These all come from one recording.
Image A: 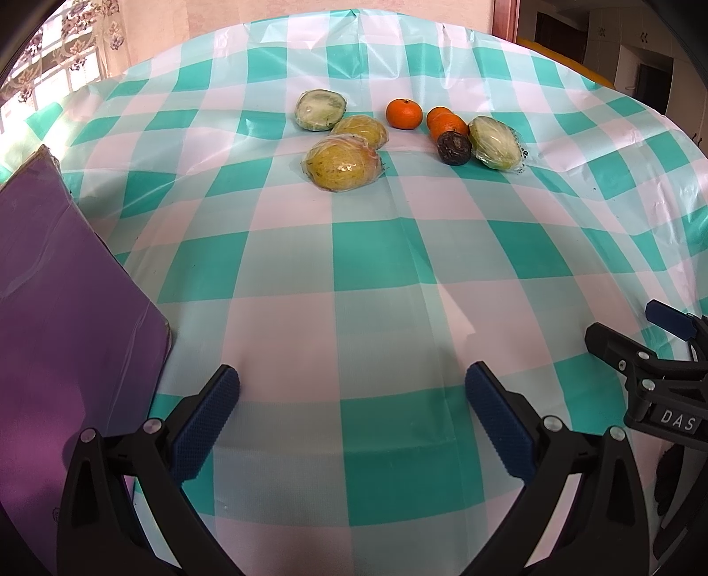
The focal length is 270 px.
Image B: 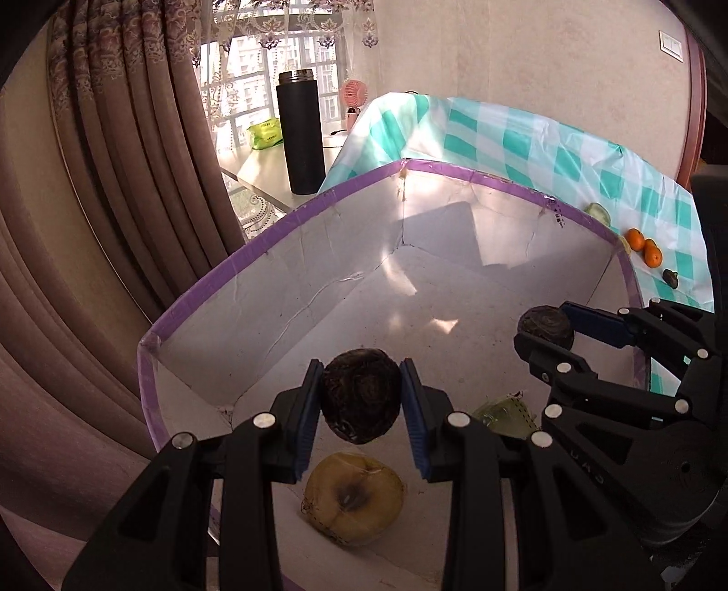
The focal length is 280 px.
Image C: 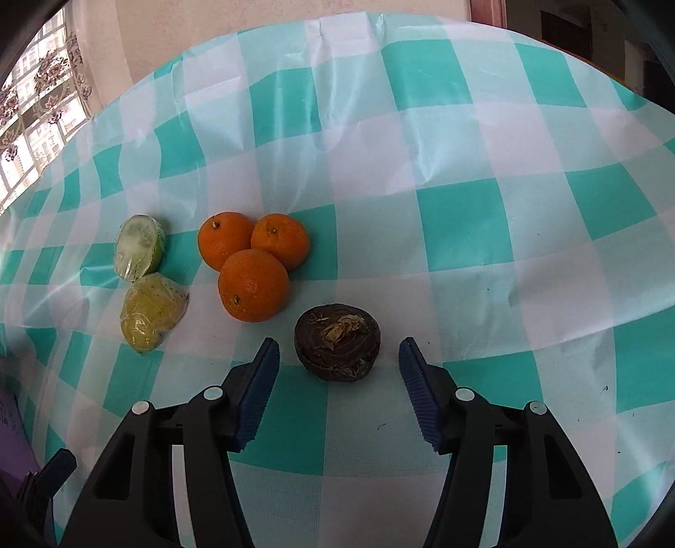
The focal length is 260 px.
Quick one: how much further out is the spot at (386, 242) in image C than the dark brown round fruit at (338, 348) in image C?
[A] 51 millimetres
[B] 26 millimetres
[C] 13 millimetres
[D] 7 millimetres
[A] 51 millimetres
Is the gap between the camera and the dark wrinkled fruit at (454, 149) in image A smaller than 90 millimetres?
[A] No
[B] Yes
[A] No
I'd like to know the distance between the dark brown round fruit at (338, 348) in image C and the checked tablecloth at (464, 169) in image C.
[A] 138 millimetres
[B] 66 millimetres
[A] 138 millimetres
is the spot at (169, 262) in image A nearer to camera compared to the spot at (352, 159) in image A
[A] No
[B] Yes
[B] Yes
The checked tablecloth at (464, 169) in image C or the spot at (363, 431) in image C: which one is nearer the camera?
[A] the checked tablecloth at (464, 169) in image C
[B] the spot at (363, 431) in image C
[B] the spot at (363, 431) in image C
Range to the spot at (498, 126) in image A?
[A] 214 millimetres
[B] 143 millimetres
[A] 214 millimetres
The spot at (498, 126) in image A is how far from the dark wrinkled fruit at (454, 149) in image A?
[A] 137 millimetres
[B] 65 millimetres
[B] 65 millimetres
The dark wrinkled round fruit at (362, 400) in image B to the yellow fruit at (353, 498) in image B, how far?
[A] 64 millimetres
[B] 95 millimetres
[B] 95 millimetres
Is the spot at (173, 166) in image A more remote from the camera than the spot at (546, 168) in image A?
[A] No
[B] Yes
[A] No
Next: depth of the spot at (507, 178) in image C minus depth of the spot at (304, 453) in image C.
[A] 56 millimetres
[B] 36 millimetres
[B] 36 millimetres
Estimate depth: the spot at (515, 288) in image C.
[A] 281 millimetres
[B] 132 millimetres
[B] 132 millimetres
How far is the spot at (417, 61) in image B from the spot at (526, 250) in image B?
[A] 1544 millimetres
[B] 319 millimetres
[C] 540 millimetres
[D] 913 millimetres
[D] 913 millimetres
